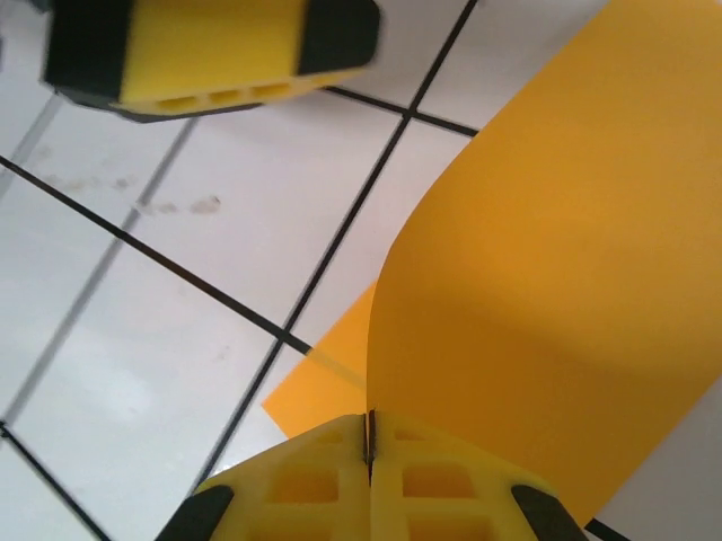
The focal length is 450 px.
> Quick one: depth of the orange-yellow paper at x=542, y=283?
~0.143 meters
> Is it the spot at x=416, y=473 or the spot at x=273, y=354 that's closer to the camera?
The spot at x=416, y=473
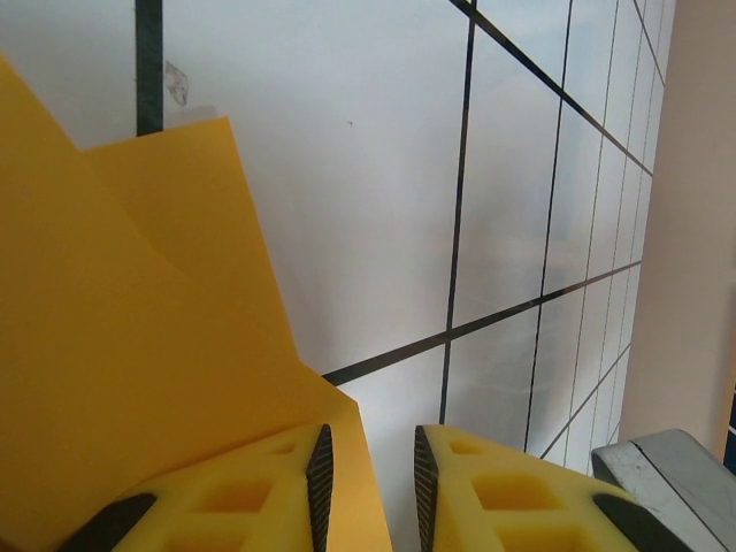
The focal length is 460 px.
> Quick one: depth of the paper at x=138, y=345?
~0.064 meters
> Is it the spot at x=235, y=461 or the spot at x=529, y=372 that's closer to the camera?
The spot at x=235, y=461
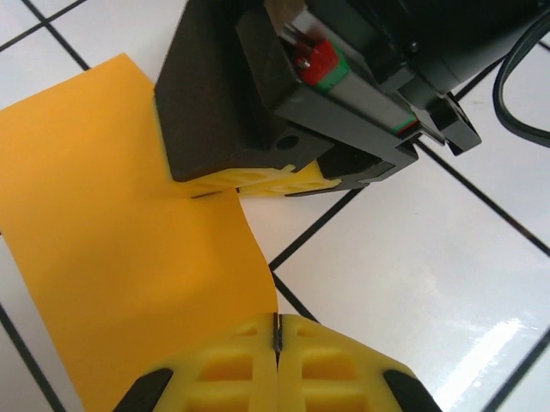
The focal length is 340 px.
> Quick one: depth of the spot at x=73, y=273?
~0.153 meters
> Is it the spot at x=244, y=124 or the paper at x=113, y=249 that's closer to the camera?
The spot at x=244, y=124
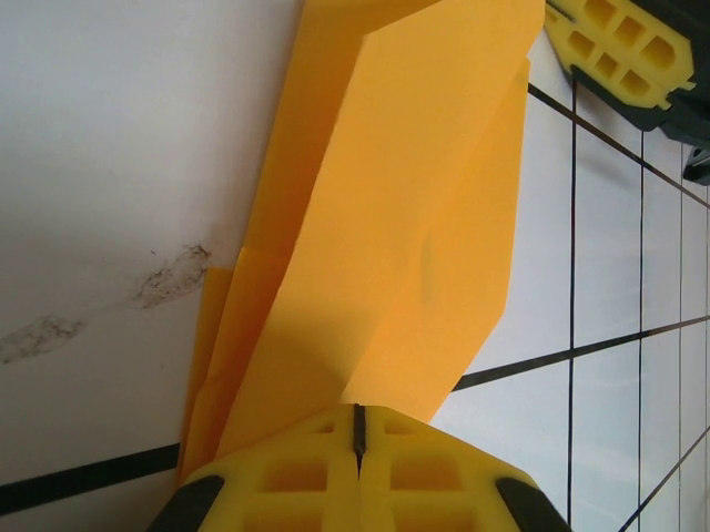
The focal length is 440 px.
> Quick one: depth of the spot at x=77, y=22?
~0.063 meters
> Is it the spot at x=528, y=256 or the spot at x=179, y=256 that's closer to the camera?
The spot at x=179, y=256
